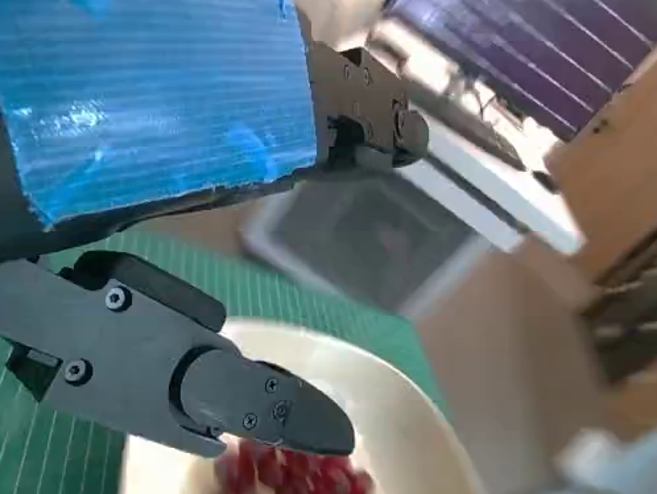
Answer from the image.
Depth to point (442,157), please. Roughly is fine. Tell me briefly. Measured from the camera, point (442,157) is 124 cm away.
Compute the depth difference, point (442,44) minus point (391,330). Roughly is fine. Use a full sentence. The depth offset of point (442,44) relative to point (391,330) is 75 cm.
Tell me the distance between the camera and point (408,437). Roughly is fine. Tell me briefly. The range from the camera to point (408,437) is 37 cm.
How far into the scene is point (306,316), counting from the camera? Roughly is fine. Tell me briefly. In camera coordinates, point (306,316) has a depth of 48 cm.
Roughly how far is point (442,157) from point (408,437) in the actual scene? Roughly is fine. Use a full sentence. A string stretched from point (442,157) to point (408,437) would measure 96 cm.
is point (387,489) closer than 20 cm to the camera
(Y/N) N
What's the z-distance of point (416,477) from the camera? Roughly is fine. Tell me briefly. The range from the camera to point (416,477) is 36 cm.
